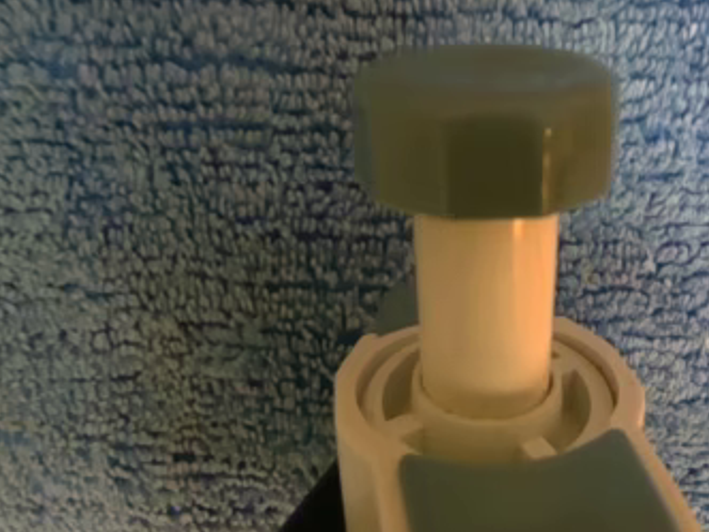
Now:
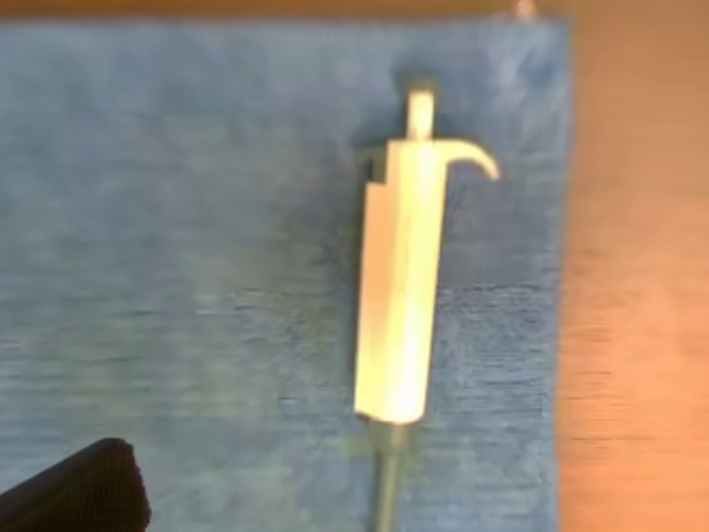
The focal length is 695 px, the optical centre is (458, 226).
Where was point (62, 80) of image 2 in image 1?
out of view
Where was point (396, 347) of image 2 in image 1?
out of view
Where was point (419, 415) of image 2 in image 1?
out of view
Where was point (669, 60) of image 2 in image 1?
out of view
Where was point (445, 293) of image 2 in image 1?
out of view
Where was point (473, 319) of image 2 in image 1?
out of view
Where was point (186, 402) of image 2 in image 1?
out of view
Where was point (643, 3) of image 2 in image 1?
out of view
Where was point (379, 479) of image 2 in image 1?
out of view
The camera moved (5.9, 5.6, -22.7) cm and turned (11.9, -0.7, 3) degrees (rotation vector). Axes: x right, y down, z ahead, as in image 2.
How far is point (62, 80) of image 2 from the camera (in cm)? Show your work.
Same point in image 1: out of view, so can't triangulate
Estimated depth ≈ 31.3 cm
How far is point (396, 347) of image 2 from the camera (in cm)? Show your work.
Same point in image 1: out of view, so can't triangulate
Estimated depth ≈ 30.8 cm
